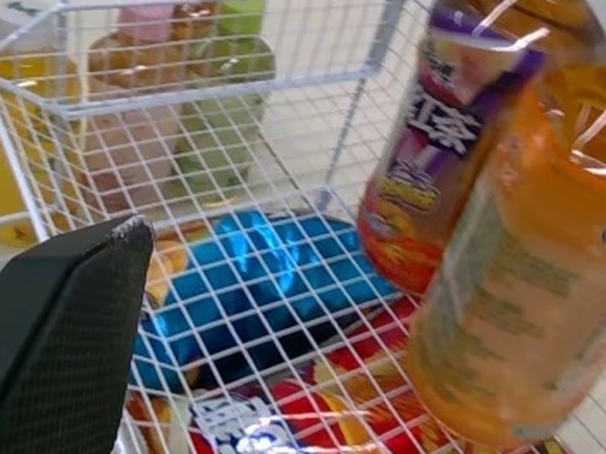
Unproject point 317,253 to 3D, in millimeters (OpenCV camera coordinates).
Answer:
(8, 14, 361)

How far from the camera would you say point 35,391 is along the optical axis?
0.219 feet

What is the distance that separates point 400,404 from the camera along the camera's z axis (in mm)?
316

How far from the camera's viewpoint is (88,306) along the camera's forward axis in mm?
78

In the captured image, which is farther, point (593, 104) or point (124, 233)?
point (593, 104)

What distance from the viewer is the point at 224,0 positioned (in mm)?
375

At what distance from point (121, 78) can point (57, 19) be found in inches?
4.45

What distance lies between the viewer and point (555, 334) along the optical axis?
0.685 feet

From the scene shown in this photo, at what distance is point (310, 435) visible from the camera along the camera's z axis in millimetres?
302

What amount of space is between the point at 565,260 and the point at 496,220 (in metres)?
0.023

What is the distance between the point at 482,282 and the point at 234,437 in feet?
0.463

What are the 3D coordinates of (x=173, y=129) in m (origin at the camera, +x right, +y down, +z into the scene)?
(-0.079, -0.059, 0.408)

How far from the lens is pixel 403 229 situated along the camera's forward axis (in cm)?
28.0

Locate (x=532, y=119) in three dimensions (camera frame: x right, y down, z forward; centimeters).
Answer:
(6.5, -3.1, 18.8)

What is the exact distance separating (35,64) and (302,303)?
17.3cm

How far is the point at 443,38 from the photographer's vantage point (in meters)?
0.227

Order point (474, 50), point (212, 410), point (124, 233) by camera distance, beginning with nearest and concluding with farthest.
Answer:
1. point (124, 233)
2. point (474, 50)
3. point (212, 410)

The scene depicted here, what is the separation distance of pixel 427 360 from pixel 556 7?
0.133 m

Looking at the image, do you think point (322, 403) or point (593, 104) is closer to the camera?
point (593, 104)

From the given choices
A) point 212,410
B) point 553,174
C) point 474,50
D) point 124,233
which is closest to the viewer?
point 124,233

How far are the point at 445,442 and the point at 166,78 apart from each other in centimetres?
25.9

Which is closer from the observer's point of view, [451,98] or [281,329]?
[451,98]

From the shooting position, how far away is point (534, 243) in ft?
0.625
